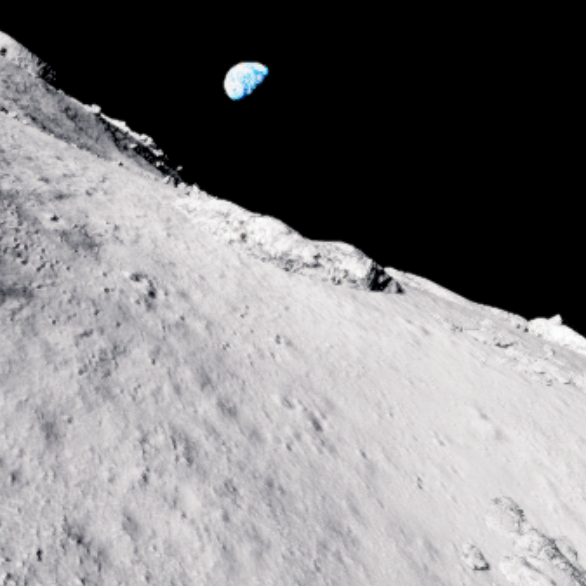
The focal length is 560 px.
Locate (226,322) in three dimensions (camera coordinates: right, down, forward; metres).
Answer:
(-2.40, 0.94, 21.76)

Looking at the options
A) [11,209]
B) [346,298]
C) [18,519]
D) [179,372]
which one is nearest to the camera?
[18,519]

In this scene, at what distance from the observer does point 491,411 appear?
23.7m

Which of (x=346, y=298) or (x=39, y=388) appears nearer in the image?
(x=39, y=388)

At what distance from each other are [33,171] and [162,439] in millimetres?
20564

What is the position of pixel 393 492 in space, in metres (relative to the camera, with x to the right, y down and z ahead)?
(2.81, 5.25, 16.15)

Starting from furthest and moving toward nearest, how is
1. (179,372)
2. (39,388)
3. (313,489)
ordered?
(179,372), (313,489), (39,388)

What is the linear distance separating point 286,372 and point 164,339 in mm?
4438

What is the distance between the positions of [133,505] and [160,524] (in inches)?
24.1

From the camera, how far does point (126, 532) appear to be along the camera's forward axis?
1058 centimetres

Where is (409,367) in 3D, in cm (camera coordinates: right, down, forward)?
(517, 309, 2496)

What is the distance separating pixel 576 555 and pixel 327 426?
7863 millimetres

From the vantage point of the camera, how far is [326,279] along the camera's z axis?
33.1 m

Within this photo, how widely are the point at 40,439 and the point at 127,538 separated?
2.53m

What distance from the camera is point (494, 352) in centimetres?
3065

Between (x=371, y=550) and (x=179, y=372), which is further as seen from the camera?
(x=179, y=372)

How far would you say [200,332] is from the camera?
19.7 metres

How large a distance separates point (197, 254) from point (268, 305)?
17.6ft

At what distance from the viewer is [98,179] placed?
3589cm

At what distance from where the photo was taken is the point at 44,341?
14.3 meters

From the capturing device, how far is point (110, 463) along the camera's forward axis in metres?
11.9

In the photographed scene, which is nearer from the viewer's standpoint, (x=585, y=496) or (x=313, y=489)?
(x=313, y=489)

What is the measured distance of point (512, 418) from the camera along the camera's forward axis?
2368 cm
